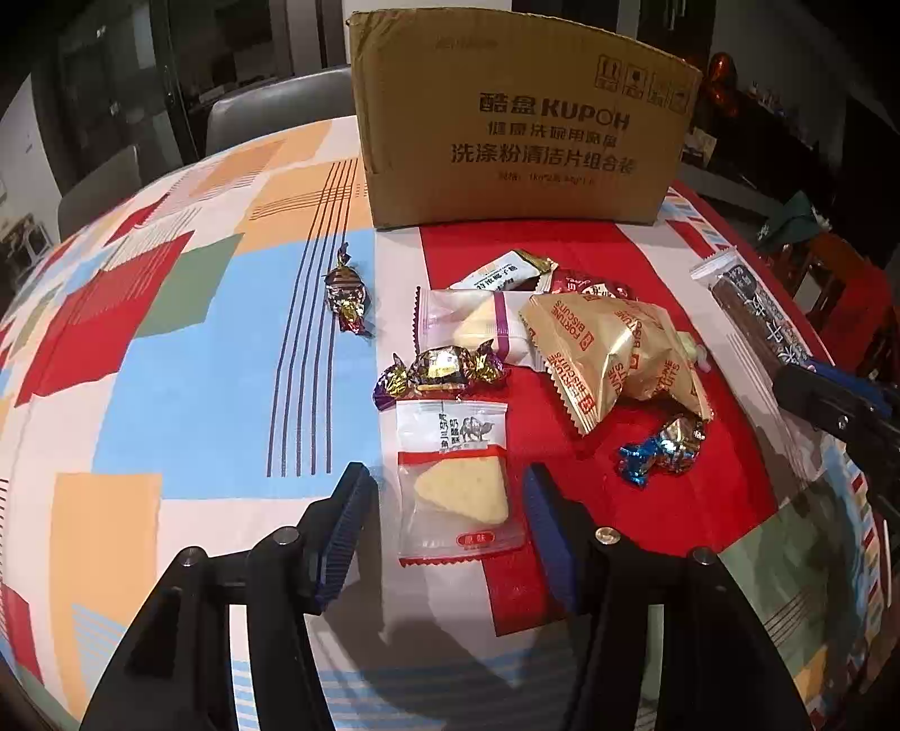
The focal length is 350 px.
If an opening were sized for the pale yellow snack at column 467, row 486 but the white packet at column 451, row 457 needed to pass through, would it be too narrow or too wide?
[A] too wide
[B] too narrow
B
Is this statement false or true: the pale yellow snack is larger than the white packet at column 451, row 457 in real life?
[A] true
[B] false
B
